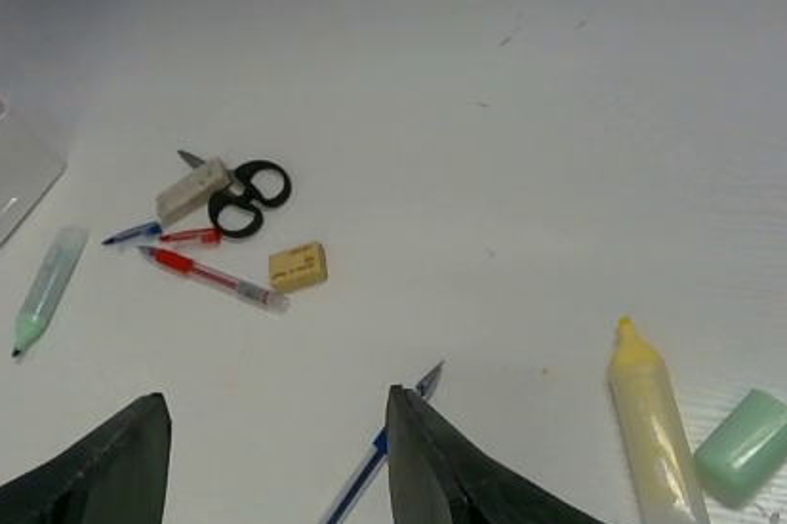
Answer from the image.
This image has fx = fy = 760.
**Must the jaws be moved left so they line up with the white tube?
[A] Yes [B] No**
A

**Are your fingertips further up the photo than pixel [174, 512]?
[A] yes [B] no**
A

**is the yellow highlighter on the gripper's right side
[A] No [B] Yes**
B

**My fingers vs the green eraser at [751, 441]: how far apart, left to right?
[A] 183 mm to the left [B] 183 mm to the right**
B

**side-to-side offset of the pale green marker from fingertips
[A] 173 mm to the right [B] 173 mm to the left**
B

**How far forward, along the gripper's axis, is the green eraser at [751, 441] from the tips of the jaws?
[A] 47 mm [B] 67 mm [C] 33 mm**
B

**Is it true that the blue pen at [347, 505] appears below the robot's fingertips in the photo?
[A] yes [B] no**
A

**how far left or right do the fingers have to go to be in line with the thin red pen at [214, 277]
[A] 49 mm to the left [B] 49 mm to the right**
A

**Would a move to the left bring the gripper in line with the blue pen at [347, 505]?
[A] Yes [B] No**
B

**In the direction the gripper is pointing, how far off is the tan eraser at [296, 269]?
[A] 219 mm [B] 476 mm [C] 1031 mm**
A

